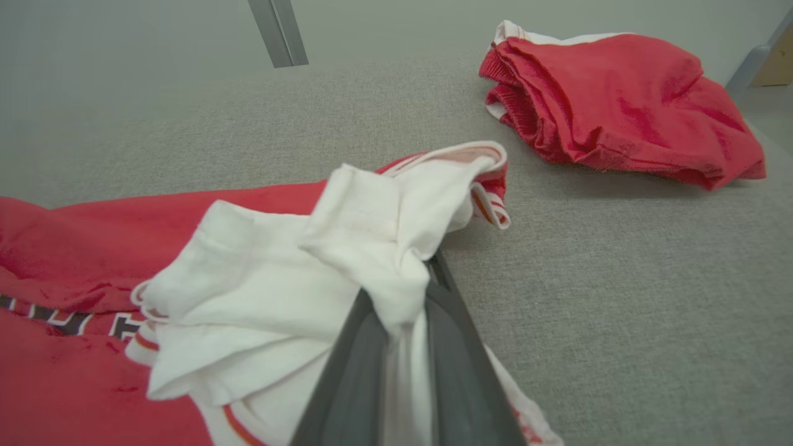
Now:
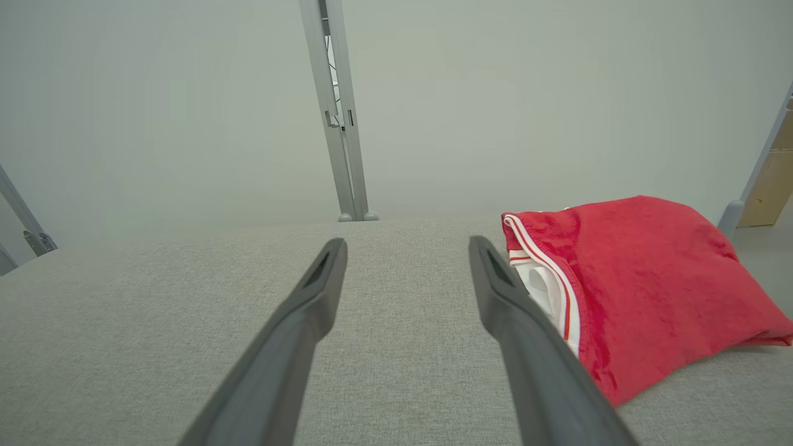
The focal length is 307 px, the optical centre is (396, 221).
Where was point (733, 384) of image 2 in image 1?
[741, 257]
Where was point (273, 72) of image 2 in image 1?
out of view
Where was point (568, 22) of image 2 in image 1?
out of view
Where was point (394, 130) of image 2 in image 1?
out of view
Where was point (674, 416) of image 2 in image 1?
[651, 301]
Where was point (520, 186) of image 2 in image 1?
[501, 21]
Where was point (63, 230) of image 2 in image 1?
out of view
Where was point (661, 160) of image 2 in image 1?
out of view
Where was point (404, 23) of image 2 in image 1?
out of view
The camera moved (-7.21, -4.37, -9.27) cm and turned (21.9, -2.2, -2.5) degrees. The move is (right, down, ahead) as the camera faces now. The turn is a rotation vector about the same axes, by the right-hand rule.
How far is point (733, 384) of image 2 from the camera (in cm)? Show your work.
Same point in image 1: (741, 257)
Lens distortion: too large to triangulate
Depth by eye ≈ 22.2 cm
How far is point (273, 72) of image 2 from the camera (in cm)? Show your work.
Same point in image 1: out of view, so can't triangulate
Depth by eye ≈ 66.0 cm
